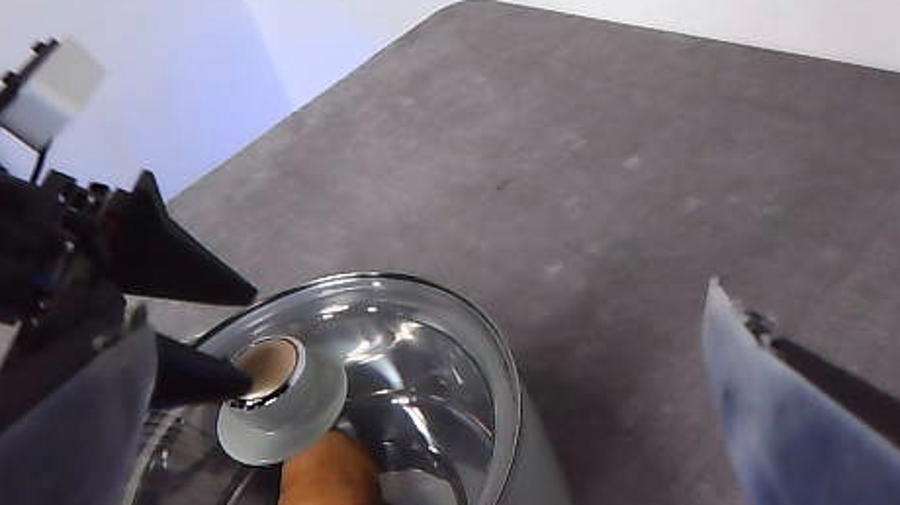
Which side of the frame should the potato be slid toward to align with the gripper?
Right.
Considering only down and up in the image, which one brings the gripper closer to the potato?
Down.
